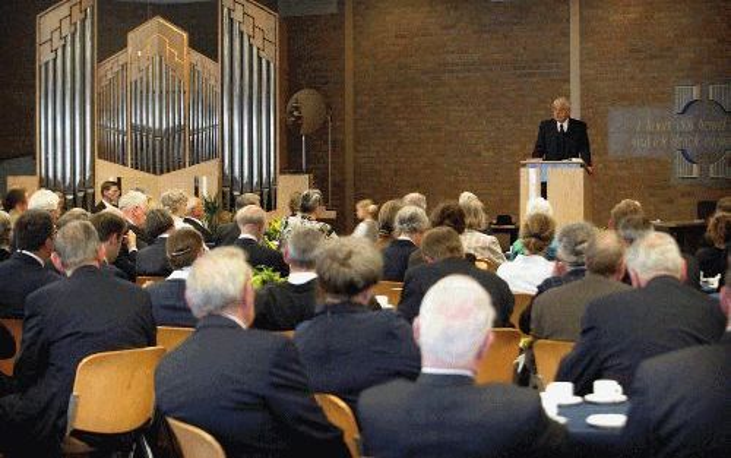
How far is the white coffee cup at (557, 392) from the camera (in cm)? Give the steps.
Opposite edges: (544, 391), (573, 391)
Real span ≈ 10.2 cm
Span in pixels = 573 - 544 = 29 px
Focal length ≈ 1140 px
Depth = focal length × real span / span in pixels = 1140 × 10.2 / 29 = 401.0 cm
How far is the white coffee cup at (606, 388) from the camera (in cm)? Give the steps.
Opposite edges: (592, 389), (623, 390)
Real span ≈ 10.4 cm
Span in pixels = √((623 - 592)² + (390 - 389)²) = 31 px
Depth = focal length × real span / span in pixels = 1140 × 10.4 / 31 = 382.5 cm
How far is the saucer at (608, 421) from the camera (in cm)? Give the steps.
Opposite edges: (585, 420), (626, 420)
Real span ≈ 12.8 cm
Span in pixels = 626 - 585 = 41 px
Depth = focal length × real span / span in pixels = 1140 × 12.8 / 41 = 355.9 cm
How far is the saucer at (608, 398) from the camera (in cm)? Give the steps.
Opposite edges: (583, 398), (627, 399)
Real span ≈ 14.8 cm
Span in pixels = √((627 - 583)² + (399 - 398)²) = 44 px
Depth = focal length × real span / span in pixels = 1140 × 14.8 / 44 = 383.5 cm
